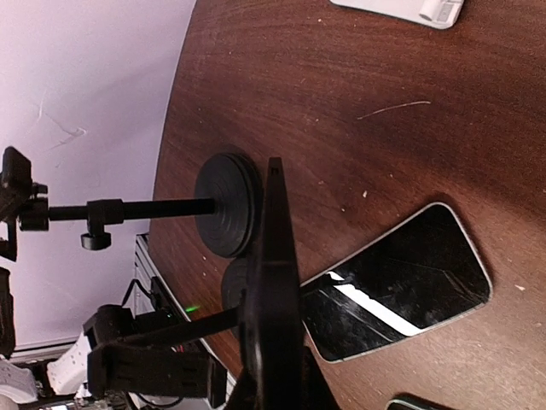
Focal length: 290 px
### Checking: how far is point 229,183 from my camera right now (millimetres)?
282 mm.

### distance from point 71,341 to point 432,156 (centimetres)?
81.0 cm.

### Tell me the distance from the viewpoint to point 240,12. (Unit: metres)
0.291 m.

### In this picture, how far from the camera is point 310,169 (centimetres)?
23.1 cm.

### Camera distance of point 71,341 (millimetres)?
539 mm.

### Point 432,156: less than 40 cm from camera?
Yes.

